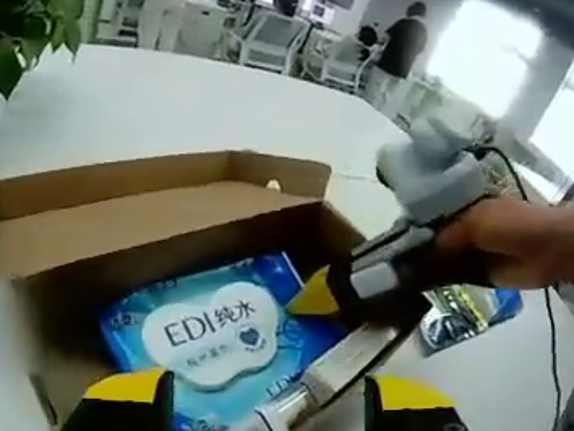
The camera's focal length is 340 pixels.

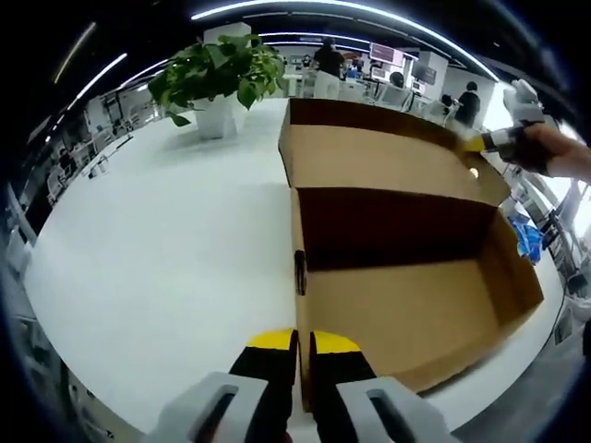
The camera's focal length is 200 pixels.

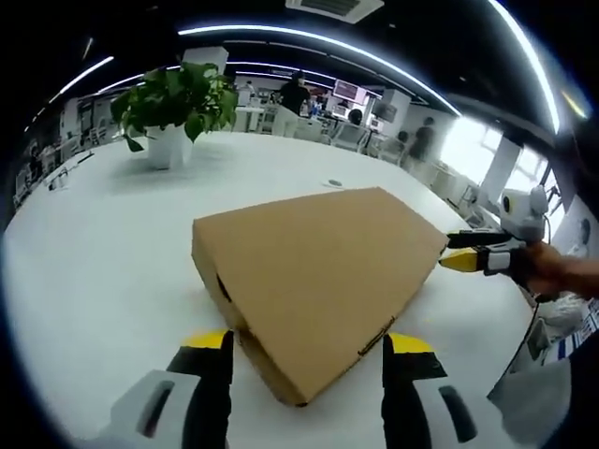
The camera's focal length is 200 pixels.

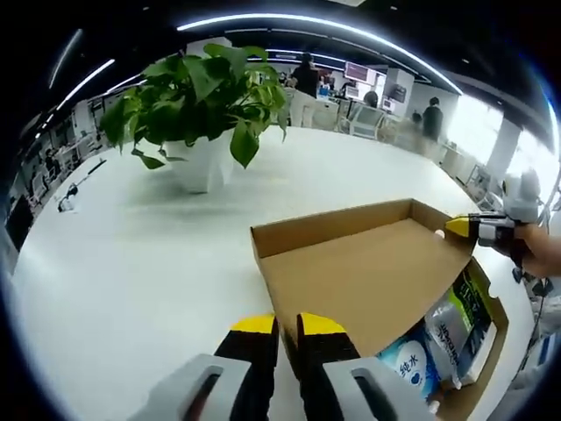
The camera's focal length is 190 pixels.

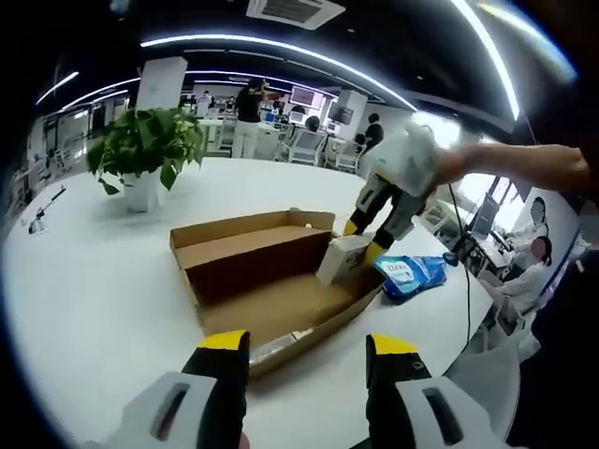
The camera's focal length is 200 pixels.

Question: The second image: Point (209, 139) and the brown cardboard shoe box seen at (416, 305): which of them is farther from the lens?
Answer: point (209, 139)

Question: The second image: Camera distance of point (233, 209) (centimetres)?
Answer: 26.4 cm

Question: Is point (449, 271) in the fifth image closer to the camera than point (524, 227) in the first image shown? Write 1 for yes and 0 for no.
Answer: 0

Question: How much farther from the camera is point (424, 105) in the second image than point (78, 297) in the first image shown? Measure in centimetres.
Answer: 183.7 cm

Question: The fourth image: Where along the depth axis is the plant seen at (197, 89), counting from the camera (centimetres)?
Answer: 15.0 cm

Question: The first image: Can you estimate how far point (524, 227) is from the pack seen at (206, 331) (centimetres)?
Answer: 23.6 cm

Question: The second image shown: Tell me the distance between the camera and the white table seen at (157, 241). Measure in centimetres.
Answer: 22.2 cm

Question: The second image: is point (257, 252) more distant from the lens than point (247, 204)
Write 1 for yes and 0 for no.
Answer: 0

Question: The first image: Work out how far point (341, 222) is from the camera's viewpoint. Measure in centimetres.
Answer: 33.0 cm

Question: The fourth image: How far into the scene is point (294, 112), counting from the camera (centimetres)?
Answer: 220.5 cm

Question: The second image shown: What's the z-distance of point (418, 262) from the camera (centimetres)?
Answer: 20.6 cm

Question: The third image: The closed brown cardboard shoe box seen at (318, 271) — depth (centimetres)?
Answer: 13.7 cm

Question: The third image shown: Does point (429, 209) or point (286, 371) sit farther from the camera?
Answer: point (429, 209)

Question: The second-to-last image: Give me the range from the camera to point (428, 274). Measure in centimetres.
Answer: 16.9 cm

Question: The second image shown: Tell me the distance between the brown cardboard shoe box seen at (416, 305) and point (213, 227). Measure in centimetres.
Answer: 26.5 cm

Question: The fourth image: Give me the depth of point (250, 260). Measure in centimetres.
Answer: 25.5 cm

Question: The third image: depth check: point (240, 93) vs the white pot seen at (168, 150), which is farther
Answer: point (240, 93)

